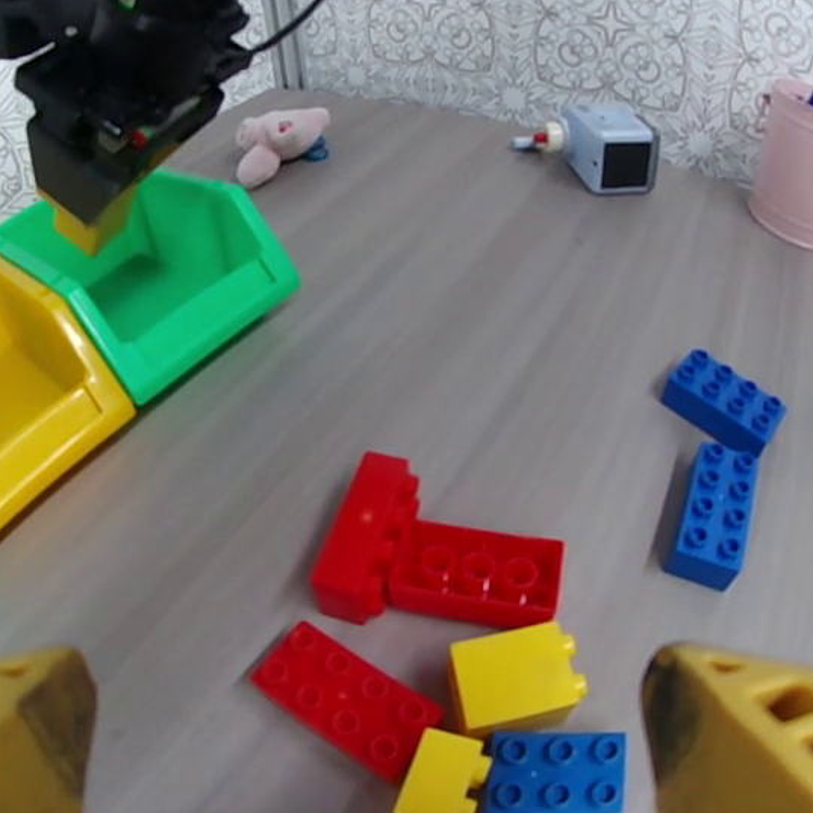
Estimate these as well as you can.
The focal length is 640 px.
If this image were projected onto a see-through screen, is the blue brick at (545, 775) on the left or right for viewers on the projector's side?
right

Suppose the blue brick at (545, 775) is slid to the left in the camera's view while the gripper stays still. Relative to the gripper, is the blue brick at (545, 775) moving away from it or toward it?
toward it

